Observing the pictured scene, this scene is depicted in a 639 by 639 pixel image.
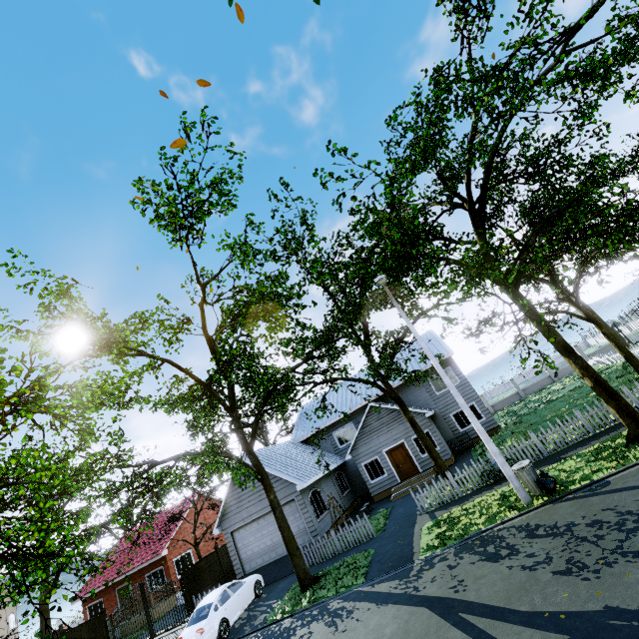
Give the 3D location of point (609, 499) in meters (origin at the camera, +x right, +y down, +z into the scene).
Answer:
(7.63, 4.74, 8.41)

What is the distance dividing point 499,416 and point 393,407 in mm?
13169

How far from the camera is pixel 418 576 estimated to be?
9.78 metres

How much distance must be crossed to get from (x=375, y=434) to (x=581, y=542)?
1585 centimetres

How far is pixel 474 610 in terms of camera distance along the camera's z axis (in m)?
7.05

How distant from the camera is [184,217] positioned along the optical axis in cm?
1021

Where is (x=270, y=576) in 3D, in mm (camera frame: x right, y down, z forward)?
(-2678, 13931, 17312)

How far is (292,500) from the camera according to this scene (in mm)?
19031

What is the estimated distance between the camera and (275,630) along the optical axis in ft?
37.7

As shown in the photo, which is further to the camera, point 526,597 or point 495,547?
point 495,547

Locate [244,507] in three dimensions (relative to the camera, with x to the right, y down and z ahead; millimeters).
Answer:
(-4697, 11726, 19906)

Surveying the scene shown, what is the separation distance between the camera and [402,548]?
12.3 metres

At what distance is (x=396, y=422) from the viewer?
22.4 m

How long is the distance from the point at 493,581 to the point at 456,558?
2.17 metres

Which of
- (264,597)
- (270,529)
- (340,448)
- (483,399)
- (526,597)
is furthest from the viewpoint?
(483,399)

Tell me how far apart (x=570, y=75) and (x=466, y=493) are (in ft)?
51.0

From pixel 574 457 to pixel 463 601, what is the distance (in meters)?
7.69

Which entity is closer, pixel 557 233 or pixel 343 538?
pixel 557 233

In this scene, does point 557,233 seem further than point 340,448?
No

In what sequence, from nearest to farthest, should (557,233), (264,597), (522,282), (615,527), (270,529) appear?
(615,527), (557,233), (264,597), (270,529), (522,282)

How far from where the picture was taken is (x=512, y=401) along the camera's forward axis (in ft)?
107

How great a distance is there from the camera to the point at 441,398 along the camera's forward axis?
24.4 metres

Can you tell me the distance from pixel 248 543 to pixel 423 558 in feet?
42.5
